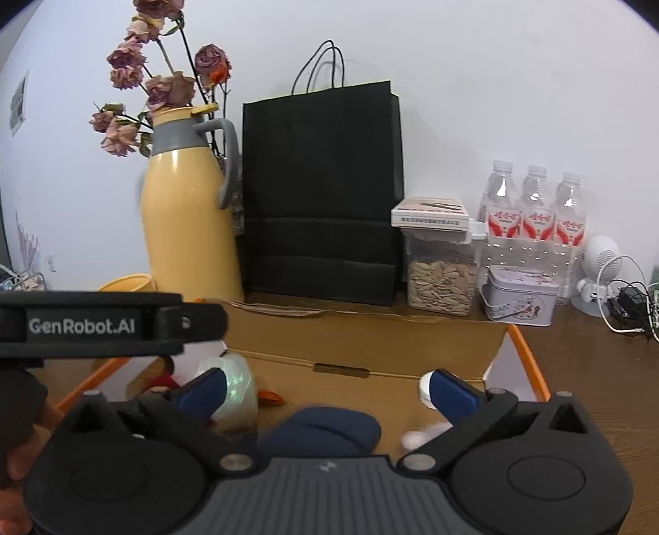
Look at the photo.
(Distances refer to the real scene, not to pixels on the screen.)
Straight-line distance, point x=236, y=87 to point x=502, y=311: 24.7 inches.
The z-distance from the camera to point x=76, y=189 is 32.9 inches.
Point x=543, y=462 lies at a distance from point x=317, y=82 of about 23.5 inches.
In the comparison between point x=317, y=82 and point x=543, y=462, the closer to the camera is point x=543, y=462.
